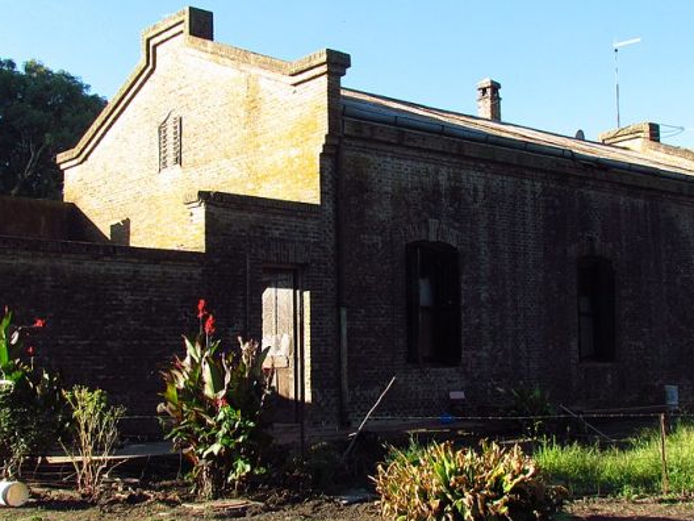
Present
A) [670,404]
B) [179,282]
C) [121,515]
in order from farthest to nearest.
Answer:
[670,404]
[179,282]
[121,515]

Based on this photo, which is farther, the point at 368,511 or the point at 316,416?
the point at 316,416

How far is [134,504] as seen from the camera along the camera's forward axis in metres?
10.0

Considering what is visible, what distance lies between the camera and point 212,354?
1060 cm

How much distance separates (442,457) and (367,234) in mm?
7702

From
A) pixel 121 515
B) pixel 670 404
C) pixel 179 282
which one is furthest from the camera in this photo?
pixel 670 404

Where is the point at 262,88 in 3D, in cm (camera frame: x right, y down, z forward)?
(-147, -298, 1664)

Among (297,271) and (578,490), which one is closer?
(578,490)

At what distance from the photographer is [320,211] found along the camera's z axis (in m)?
15.0

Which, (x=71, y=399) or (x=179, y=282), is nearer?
(x=71, y=399)

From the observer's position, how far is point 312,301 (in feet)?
48.7

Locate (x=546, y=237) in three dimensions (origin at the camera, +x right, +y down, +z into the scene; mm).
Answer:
(3911, -451, 18698)

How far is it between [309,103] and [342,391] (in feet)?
15.2

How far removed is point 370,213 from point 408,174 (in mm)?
1150

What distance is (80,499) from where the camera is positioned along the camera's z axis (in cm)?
1013

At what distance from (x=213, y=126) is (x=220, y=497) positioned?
362 inches

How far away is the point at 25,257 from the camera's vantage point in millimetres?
12485

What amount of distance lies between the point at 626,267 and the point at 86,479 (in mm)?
13445

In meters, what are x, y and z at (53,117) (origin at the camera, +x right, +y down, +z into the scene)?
(-11.80, -5.73, 38.60)

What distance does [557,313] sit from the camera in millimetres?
18731

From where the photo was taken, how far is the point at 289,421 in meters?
15.1

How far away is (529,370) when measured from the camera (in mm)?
18066

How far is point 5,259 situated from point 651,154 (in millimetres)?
20420
